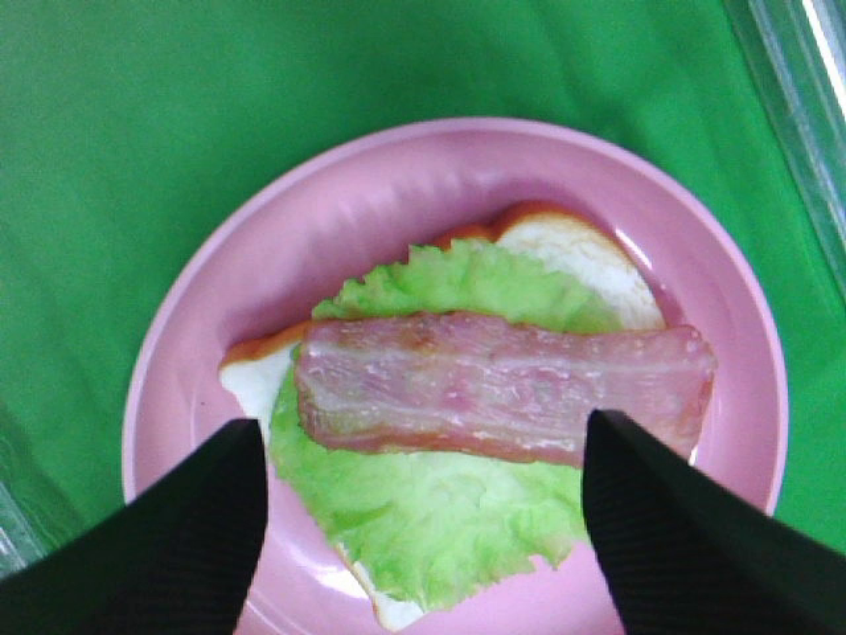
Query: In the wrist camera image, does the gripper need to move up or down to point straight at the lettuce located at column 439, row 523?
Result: Down.
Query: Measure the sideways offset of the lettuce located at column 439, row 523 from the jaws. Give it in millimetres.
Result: Right by 7 millimeters.
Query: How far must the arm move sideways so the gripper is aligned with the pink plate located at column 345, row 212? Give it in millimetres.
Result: Left by 23 millimeters.
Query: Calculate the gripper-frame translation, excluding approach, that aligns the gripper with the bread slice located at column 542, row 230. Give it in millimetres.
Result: Right by 39 millimeters / up by 17 millimeters.
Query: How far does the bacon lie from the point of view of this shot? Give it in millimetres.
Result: Approximately 198 millimeters.
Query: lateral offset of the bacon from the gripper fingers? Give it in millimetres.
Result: Right by 12 millimeters.
